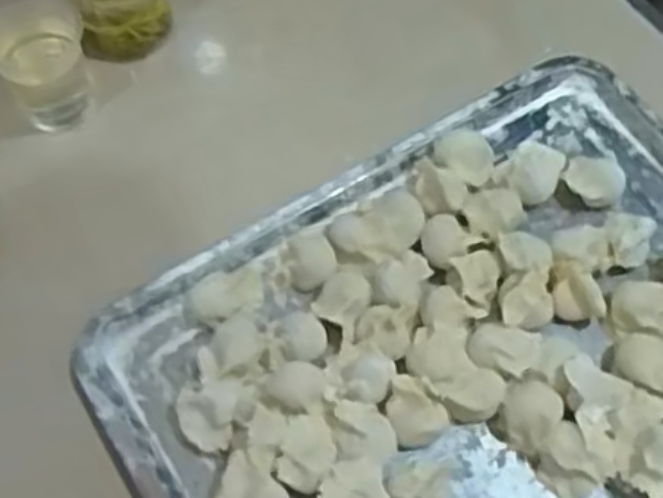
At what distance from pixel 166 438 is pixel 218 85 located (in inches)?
11.00

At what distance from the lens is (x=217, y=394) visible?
1.766 feet

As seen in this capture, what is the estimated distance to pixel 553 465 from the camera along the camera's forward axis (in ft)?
1.744

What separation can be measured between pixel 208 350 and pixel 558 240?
0.238 m

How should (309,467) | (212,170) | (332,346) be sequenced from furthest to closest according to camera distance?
1. (212,170)
2. (332,346)
3. (309,467)

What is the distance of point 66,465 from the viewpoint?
2.051 ft

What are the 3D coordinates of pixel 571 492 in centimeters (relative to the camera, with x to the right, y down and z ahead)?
(14.3, 14.5, 53.5)

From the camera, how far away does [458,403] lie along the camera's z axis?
54.1 centimetres

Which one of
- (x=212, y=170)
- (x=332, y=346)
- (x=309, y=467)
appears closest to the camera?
(x=309, y=467)

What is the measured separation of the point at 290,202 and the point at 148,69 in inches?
6.79

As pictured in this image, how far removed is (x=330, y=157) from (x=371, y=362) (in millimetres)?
195

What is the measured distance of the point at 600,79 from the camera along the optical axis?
26.17 inches

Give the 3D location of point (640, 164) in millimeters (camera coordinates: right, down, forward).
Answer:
(220, -60, 642)

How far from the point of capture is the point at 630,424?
1.761 feet

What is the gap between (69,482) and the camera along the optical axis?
2.051ft

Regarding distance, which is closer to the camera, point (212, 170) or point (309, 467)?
point (309, 467)

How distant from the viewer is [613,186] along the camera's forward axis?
24.24 inches

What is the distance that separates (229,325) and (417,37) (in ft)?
0.975

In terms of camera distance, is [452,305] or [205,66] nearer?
[452,305]

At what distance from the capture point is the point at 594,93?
2.189 feet

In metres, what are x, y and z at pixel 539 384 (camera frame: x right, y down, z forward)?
(0.126, 0.082, 0.546)

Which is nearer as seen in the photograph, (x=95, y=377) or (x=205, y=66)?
(x=95, y=377)
